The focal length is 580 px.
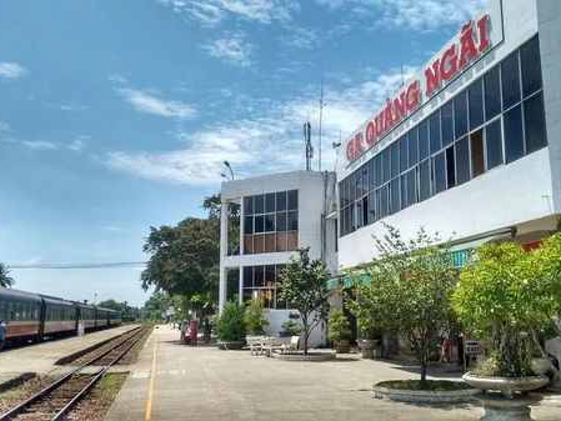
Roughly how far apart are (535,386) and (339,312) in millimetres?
15301

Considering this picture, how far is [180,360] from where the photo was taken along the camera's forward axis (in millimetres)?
22993

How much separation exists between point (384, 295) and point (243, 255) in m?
22.0

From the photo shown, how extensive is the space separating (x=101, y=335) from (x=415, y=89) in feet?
143

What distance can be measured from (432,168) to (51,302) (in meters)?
31.5

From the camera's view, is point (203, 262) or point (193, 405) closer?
point (193, 405)

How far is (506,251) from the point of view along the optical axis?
7756 mm

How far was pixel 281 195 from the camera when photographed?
32.8 metres

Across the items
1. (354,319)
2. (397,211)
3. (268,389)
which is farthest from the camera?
(354,319)

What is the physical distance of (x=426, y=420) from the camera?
9742mm

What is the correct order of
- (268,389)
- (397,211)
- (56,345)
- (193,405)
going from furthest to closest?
(56,345)
(397,211)
(268,389)
(193,405)

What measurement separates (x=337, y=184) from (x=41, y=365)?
15125 mm

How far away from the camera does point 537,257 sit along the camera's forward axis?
6546 millimetres

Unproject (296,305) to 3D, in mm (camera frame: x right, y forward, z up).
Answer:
(653, 23229, -3802)

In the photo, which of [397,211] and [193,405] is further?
[397,211]

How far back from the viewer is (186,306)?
201 ft

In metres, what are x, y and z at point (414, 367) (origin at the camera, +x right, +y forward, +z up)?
(4.35, 18.82, -5.12)

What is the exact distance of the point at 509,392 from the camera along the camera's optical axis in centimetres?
981

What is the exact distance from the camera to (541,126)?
12.7 meters

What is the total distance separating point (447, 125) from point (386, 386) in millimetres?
8493

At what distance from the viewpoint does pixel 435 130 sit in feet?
59.3

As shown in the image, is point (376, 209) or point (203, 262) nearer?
point (376, 209)

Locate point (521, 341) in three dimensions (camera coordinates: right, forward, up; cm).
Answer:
(421, 1008, -229)
